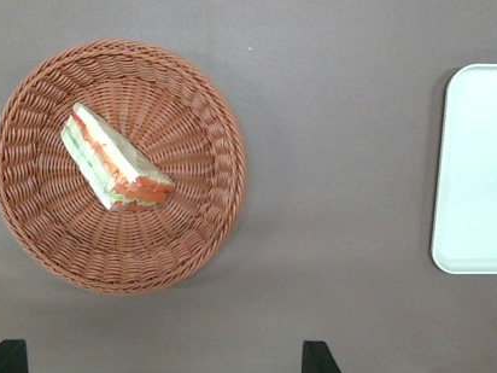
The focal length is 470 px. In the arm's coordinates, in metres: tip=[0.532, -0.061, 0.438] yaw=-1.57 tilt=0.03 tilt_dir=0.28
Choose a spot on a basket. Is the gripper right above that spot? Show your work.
Basket: pixel (200, 228)
Spot straight below the gripper: (194, 191)
Gap right in the picture: about 0.007 m
Gap up in the picture: about -0.044 m
Picture right, in the arm's axes = (cos(yaw), sin(yaw)) = (cos(-1.57), sin(-1.57)) = (0.001, -1.000)
Picture up, in the arm's axes = (-sin(yaw), cos(yaw)) = (1.000, 0.001)
Move = gap right * picture right + gap up * picture up = 0.007 * (0.001, -1.000) + (-0.044) * (1.000, 0.001) = (-0.044, -0.007) m
Goal = tip + move = (0.532, -0.061) + (-0.044, -0.007) = (0.488, -0.068) m
Distance to move = sqrt((-0.044)^2 + (-0.007)^2) = 0.045 m
Lined up (within 0.02 m)? 0.045 >= 0.02, so no
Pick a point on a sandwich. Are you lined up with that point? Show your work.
Sandwich: pixel (113, 158)
Spot straight below the gripper: (194, 191)
Gap right in the picture: about -0.080 m
Gap up in the picture: about 0.048 m
Picture right, in the arm's axes = (cos(yaw), sin(yaw)) = (cos(-1.57), sin(-1.57)) = (0.001, -1.000)
Picture up, in the arm's axes = (-sin(yaw), cos(yaw)) = (1.000, 0.001)
Move = gap right * picture right + gap up * picture up = -0.080 * (0.001, -1.000) + 0.048 * (1.000, 0.001) = (0.048, 0.080) m
Goal = tip + move = (0.532, -0.061) + (0.048, 0.080) = (0.580, 0.019) m
Distance to move = sqrt(0.048^2 + 0.080^2) = 0.093 m
Lined up (within 0.02 m)? 0.093 >= 0.02, so no
